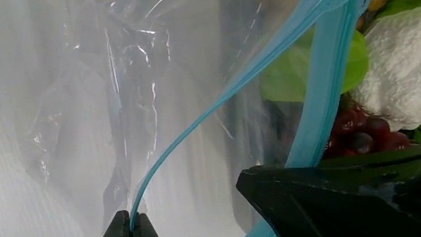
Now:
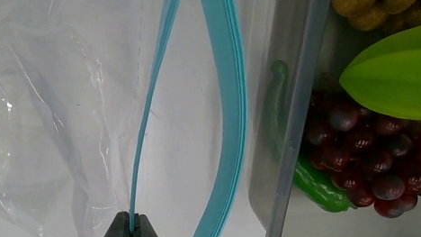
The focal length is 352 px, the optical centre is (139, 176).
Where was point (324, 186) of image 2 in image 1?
hidden
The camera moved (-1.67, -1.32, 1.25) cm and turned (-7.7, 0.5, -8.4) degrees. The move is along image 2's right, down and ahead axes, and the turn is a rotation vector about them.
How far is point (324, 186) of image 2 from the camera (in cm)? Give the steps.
Same point in image 1: hidden, so can't triangulate
Depth ≈ 30.0 cm
